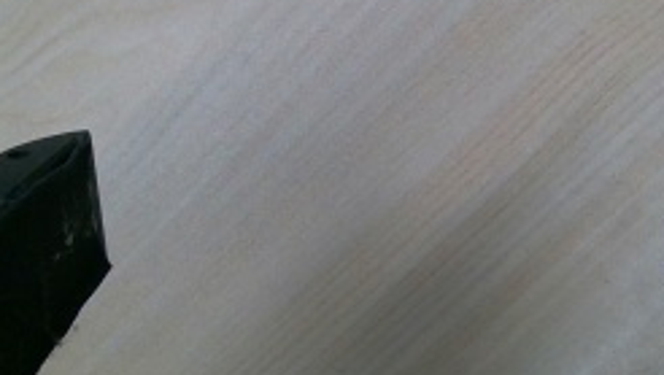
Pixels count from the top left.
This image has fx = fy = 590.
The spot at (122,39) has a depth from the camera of sixteen centimetres.
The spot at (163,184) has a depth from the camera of fifteen centimetres.
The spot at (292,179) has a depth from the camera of fifteen centimetres.
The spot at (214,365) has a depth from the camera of fifteen centimetres.
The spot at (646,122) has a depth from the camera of thirteen centimetres.
